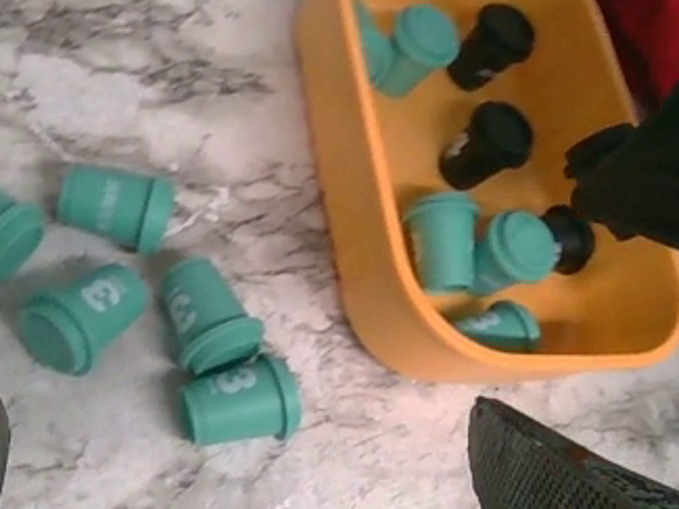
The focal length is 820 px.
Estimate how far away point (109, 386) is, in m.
0.325
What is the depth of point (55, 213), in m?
0.343
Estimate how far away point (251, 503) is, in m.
0.330
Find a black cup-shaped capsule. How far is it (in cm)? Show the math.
Pixel: (502, 40)
Edges: (469, 37), (514, 64)
Size in pixels = √((514 - 469)² + (64 - 37)²) = 52 px
Real size ≈ 2.8 cm
Depth = focal length · real size / size in pixels = 820 · 2.8 / 52 = 44.2 cm
